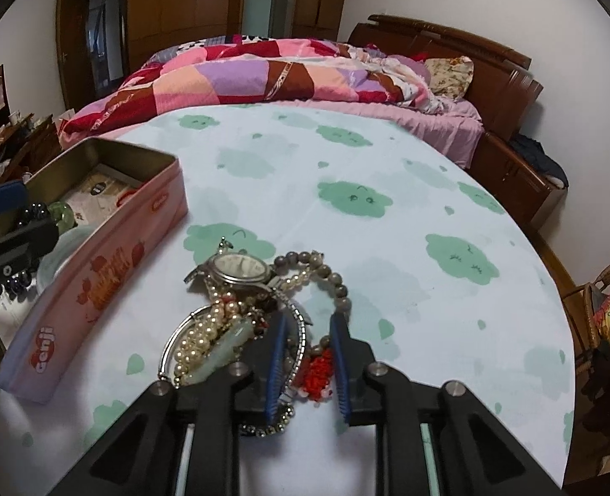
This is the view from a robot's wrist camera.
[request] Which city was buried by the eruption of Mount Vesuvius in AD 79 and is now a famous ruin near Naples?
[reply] The city was Pompeii.
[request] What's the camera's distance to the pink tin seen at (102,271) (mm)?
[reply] I'd estimate 118 millimeters.
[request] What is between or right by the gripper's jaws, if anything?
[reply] A pile of jewelry
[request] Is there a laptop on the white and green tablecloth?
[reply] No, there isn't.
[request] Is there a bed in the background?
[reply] Yes, there is.
